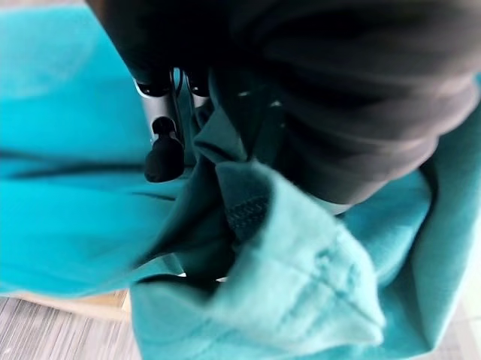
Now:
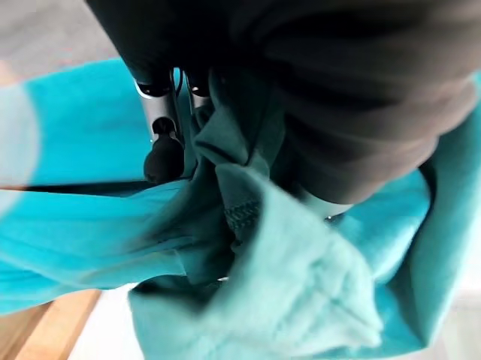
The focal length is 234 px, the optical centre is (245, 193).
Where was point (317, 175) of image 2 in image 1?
on the gripper
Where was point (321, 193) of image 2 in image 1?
on the gripper
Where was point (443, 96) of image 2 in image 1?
on the gripper
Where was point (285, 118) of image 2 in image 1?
on the gripper
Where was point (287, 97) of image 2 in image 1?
on the gripper
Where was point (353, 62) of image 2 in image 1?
on the gripper
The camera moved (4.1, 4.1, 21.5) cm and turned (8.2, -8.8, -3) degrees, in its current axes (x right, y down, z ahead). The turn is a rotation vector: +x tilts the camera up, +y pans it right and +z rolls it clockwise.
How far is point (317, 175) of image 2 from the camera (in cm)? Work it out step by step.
Same point in image 1: it moves with the camera, so can't triangulate
Depth ≈ 6.7 cm
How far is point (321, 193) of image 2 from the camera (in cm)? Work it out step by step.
Same point in image 1: it moves with the camera, so can't triangulate
Depth ≈ 7.2 cm
